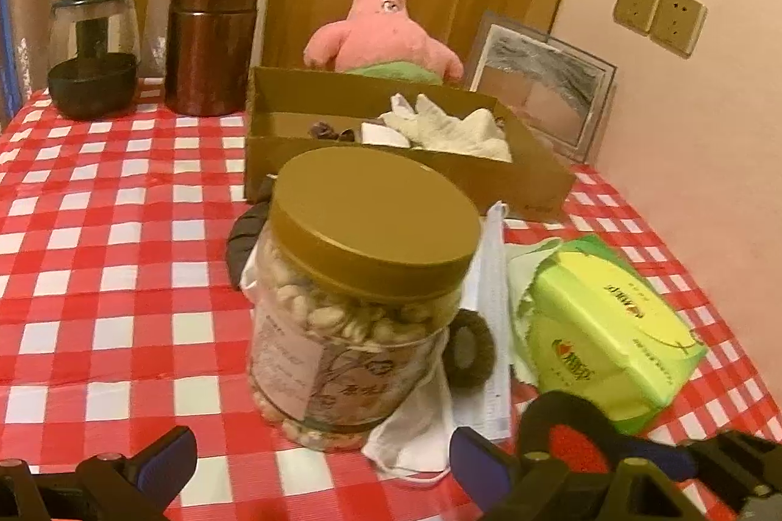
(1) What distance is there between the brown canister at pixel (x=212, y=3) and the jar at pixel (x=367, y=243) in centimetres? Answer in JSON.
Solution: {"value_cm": 43.9}
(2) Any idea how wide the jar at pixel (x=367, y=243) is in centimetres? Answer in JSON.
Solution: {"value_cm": 8.8}
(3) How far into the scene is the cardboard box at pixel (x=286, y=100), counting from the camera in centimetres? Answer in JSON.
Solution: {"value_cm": 52.0}
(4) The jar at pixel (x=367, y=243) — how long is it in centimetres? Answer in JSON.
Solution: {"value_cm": 16.1}
